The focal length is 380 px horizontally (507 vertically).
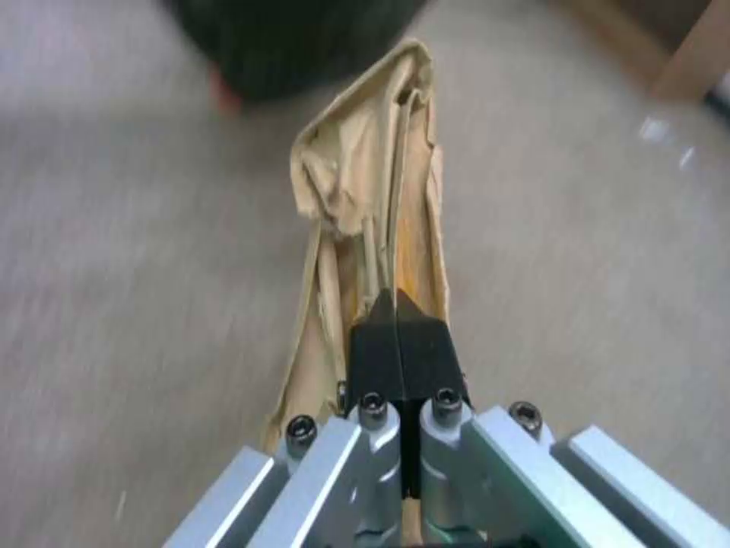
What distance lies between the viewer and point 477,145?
0.59 m

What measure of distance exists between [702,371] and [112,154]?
0.71 metres

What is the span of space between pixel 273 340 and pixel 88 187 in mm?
201

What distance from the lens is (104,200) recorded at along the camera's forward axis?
1.094 feet

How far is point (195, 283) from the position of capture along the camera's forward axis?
319mm

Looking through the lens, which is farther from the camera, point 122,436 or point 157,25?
point 157,25

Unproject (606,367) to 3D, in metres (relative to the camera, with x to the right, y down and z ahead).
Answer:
(0.275, 0.083, 0.423)

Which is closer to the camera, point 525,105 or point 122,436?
point 122,436

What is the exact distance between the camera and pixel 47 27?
429 millimetres

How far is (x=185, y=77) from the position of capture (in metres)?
0.46

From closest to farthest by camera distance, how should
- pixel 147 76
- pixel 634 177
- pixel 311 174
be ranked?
pixel 311 174 < pixel 147 76 < pixel 634 177

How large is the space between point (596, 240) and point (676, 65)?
68.1cm

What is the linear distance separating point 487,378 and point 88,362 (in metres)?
0.33

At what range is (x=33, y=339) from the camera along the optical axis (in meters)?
0.26

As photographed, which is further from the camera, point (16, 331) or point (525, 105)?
point (525, 105)

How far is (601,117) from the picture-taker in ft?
2.75

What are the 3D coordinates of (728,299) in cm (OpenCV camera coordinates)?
(57.3, 3.5, 58.7)

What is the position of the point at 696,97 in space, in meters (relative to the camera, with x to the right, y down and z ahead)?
(0.976, -0.380, 1.092)

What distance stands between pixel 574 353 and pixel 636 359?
0.318ft

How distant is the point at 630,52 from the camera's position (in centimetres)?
101.4

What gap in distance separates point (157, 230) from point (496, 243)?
38.4 cm

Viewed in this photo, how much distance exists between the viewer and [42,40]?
0.42 metres

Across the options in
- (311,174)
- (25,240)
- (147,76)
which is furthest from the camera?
(147,76)
